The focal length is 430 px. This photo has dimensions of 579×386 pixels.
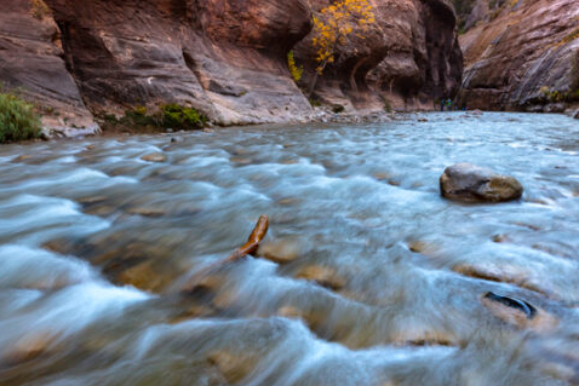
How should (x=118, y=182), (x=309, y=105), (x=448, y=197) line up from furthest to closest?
(x=309, y=105)
(x=118, y=182)
(x=448, y=197)

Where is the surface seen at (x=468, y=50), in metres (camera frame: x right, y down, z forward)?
(17.47, -13.63, 43.63)

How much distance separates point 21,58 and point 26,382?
32.1 feet

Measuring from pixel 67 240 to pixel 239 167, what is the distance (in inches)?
112

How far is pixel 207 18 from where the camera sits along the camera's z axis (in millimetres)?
15039

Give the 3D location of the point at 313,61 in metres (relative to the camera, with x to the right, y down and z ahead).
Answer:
(1.11, -5.96, 20.67)

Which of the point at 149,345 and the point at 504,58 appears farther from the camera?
the point at 504,58

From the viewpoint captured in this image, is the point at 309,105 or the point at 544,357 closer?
the point at 544,357

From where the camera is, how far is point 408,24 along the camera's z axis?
26880 millimetres

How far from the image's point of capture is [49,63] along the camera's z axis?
31.4ft

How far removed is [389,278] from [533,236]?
1.07 meters

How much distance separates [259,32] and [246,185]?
13.3 metres

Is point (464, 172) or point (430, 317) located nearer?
point (430, 317)

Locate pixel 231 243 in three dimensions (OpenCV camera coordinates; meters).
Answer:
(-0.34, 0.31, 2.51)

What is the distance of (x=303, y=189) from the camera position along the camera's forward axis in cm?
404

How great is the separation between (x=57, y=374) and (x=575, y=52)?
89.5 ft

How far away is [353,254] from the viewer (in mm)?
2261

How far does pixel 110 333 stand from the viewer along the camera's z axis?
1.59 m

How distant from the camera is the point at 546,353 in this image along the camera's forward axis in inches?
53.2

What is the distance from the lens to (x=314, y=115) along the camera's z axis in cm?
1663

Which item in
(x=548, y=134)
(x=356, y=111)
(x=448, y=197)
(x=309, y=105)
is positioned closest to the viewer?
(x=448, y=197)

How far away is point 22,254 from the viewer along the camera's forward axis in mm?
2331

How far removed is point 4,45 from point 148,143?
400 centimetres
